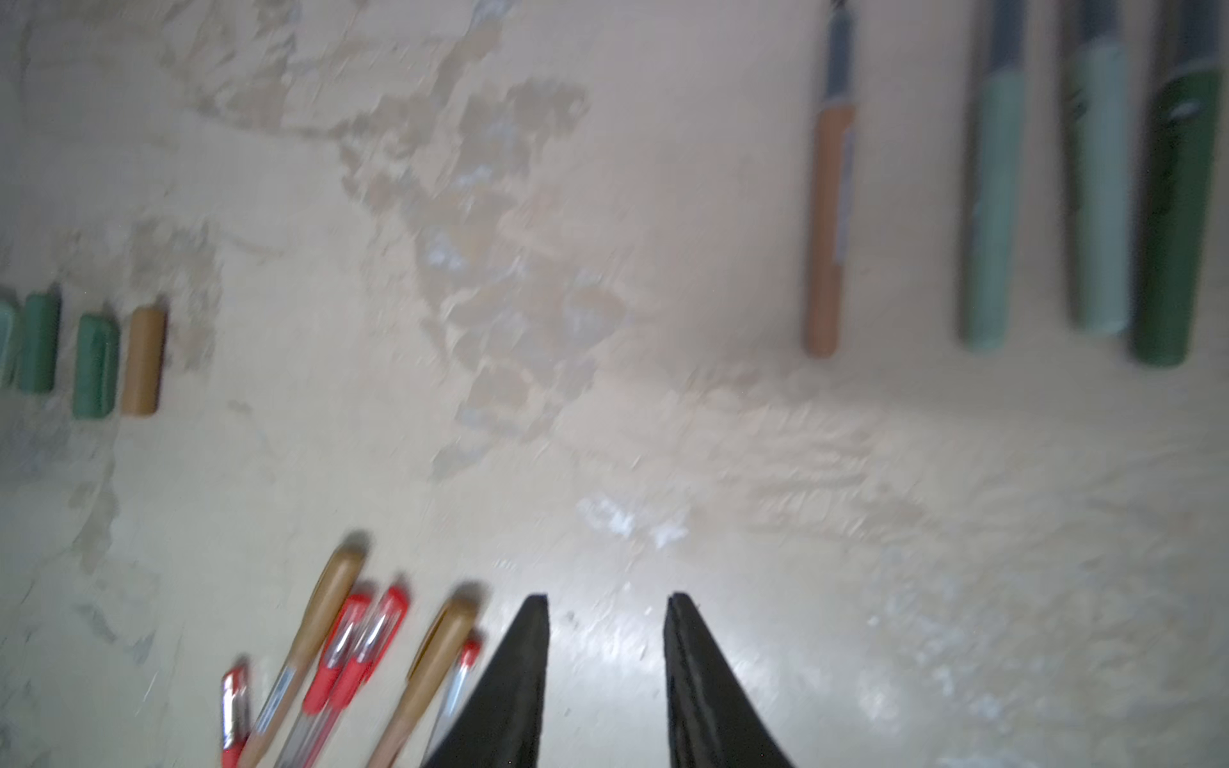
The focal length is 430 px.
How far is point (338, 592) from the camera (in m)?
0.21
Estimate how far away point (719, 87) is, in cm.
16.8
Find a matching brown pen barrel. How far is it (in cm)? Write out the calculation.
Position in the image: (147, 326)
Endpoints: (138, 415), (150, 306)
Apparent size = √((150 − 138)² + (415 − 306)²) = 110 px
True size ≈ 5.8 cm
Depth = focal length × true size / apparent size = 430 × 5.8 / 110 = 22.7 cm
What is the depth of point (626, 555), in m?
0.18
